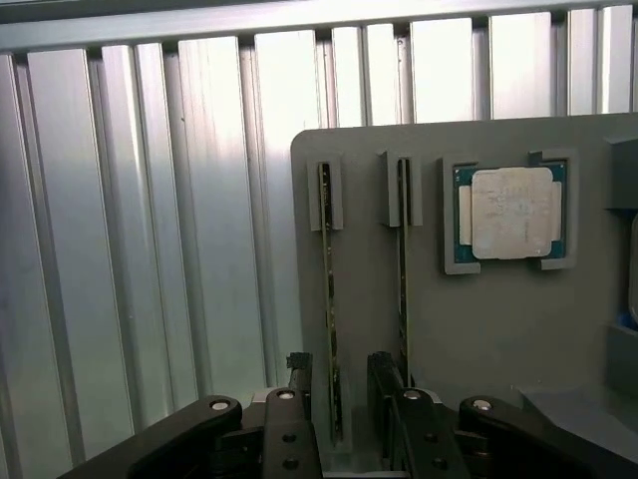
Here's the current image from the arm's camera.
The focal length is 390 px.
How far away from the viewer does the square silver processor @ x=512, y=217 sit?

18.8 cm.

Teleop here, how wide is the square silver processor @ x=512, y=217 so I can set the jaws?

3.9 cm.

